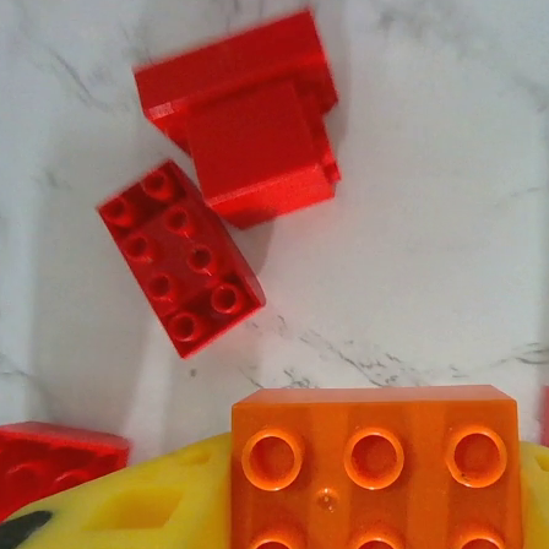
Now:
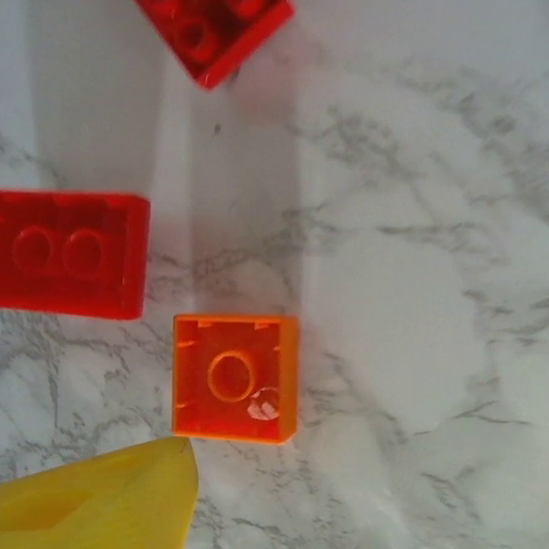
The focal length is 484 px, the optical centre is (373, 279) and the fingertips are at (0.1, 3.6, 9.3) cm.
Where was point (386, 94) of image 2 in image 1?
[331, 366]
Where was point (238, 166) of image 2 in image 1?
[207, 406]
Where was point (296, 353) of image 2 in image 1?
out of view
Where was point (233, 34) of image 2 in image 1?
[215, 327]
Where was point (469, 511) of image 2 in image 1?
out of view
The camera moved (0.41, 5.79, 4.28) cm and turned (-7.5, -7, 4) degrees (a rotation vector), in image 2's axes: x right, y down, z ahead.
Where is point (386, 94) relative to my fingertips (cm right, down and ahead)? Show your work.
Match in image 1: (331, 366)
Lens distortion: small
Corrected for the turn = (331, 366) rotated by (7.5, 7, -4) degrees = (394, 302)
Disparity in y = 302 - 94 = 208 px
Pixels from centre = 302 - 279 = 23 px
Depth = (focal length * move down - pixels from centre * move ahead) / disparity = (484 * 5.79 - 23 * 4.28) / 208 = (2802.36 - 98.44) / 208 = 2703.92 / 208 = 13.0 cm
Right of the camera = (x - centre x) * depth / focal length = (386 - 373) * 13.0 / 484 = 0.3 cm
Down from the camera = (y - centre y) * depth / focal length = (94 - 279) * 13.0 / 484 = -5.0 cm
From the fingertips = (right, down, depth) - fingertips = (0.3, -5.0, 13.0) - (0.1, 3.6, 9.3) = (0.2, -8.6, 3.7) cm
If I closed now, would that point be between the fingertips? no
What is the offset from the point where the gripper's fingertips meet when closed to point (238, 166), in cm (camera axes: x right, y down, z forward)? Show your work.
Match in image 1: (207, 406)
Lens distortion: small
Corrected for the turn = (207, 406) rotated by (7.5, 7, -4) degrees = (281, 346)
Disparity in y = 346 - 166 = 180 px
Pixels from centre = 346 - 279 = 67 px
Depth = (focal length * move down - pixels from centre * move ahead) / disparity = (484 * 5.79 - 67 * 4.28) / 180 = (2802.36 - 286.76) / 180 = 2515.6 / 180 = 14.0 cm
Right of the camera = (x - centre x) * depth / focal length = (238 - 373) * 14.0 / 484 = -3.9 cm
Down from the camera = (y - centre y) * depth / focal length = (166 - 279) * 14.0 / 484 = -3.3 cm
From the fingertips = (right, down, depth) - fingertips = (-3.9, -3.3, 14.0) - (0.1, 3.6, 9.3) = (-4.0, -6.9, 4.7) cm
If I closed now, would that point be between the fingertips? no
